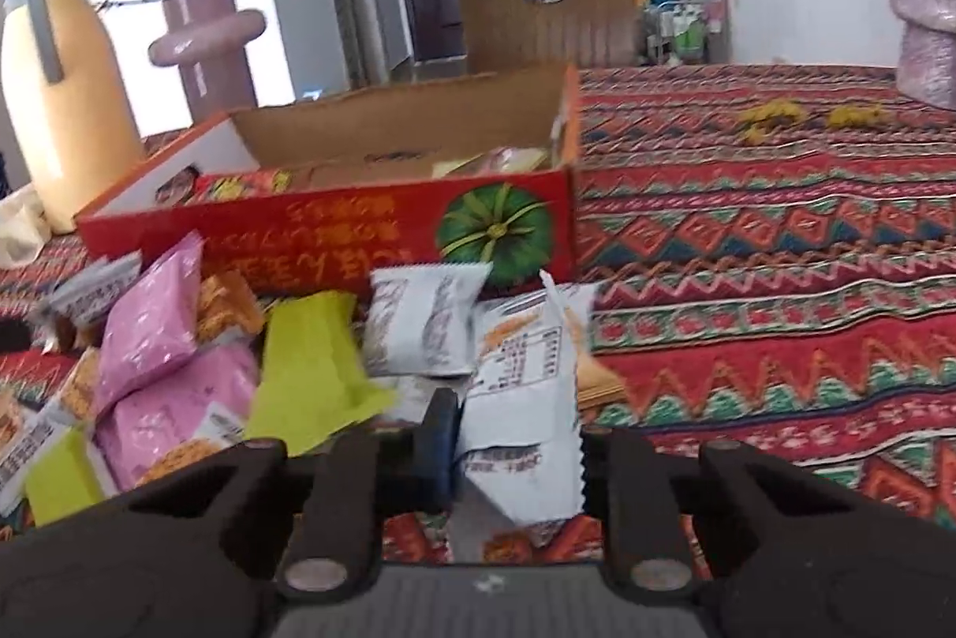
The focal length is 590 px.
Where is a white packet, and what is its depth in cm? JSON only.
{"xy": [417, 330], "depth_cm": 25.8}
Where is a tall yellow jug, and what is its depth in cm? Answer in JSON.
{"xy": [80, 141], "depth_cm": 47.1}
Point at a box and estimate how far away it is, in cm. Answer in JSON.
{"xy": [378, 209], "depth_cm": 28.3}
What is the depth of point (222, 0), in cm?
56.5
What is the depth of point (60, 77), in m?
0.43
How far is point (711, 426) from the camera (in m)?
0.21
